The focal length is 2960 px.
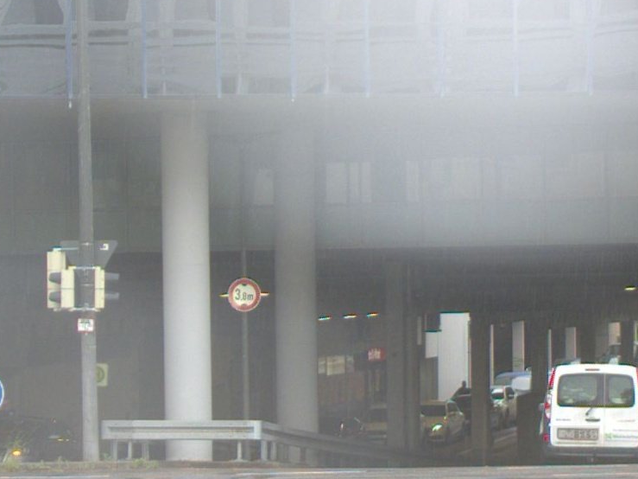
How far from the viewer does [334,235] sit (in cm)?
5775

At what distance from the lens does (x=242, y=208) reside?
58.9 metres

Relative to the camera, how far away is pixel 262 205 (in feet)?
193

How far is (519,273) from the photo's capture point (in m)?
68.3

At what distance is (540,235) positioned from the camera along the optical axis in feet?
189
